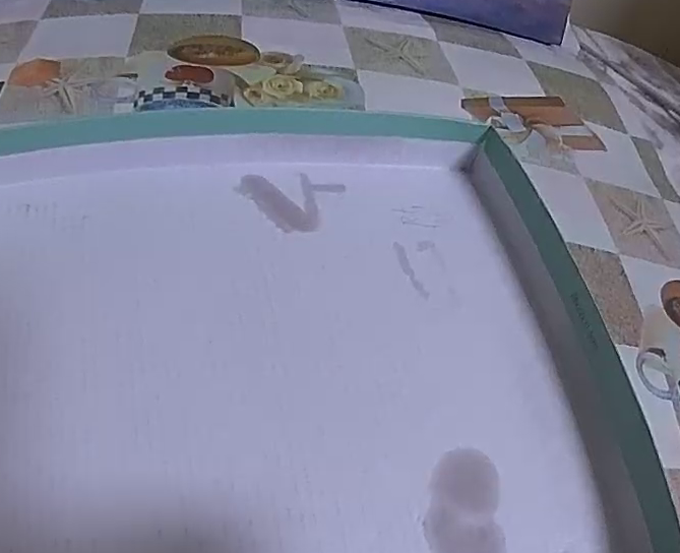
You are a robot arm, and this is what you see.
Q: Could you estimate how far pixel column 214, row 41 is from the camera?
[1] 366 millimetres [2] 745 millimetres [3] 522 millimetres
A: 1
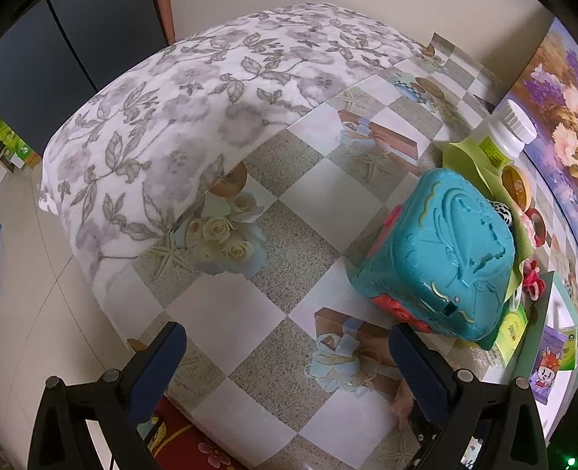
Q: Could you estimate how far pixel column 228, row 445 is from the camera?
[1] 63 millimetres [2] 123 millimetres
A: 2
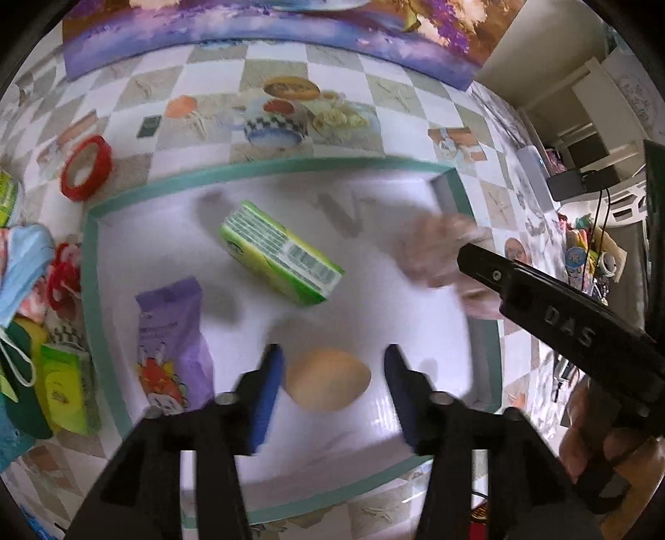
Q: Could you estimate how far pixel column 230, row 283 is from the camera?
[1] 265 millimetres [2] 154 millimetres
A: 2
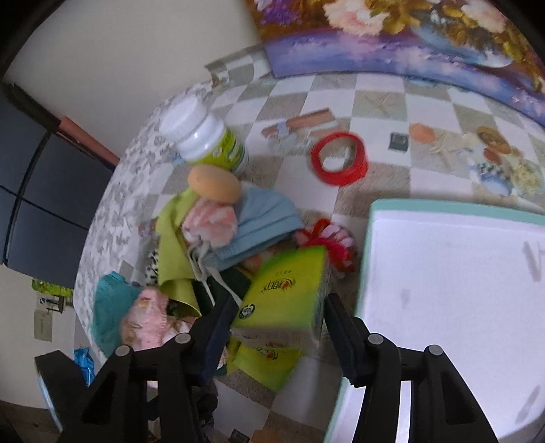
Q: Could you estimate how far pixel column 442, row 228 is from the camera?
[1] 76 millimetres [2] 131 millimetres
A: 2
